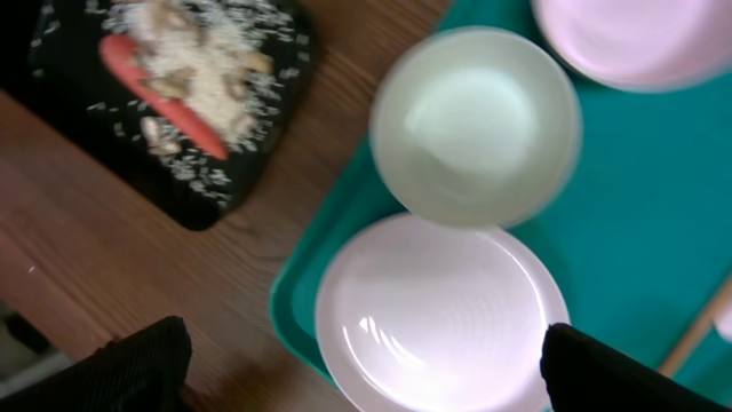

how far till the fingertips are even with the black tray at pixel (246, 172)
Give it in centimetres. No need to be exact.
22

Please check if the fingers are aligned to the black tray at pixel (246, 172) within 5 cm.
No.

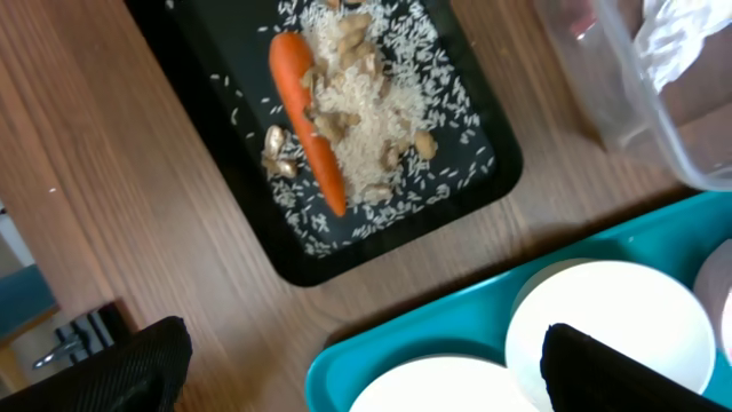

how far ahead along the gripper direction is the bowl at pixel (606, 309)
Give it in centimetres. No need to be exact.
11

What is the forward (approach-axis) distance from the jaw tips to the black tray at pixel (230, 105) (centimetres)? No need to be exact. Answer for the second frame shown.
23

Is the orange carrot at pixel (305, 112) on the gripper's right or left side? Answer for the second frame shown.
left

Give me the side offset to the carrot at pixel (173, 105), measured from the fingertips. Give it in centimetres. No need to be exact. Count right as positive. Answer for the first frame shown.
-15

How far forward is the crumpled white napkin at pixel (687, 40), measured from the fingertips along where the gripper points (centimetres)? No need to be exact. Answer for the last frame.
17

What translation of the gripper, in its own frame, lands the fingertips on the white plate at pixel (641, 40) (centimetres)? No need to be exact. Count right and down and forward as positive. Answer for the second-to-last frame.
[17, -6, 18]

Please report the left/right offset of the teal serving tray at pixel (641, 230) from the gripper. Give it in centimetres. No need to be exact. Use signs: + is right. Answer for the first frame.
19

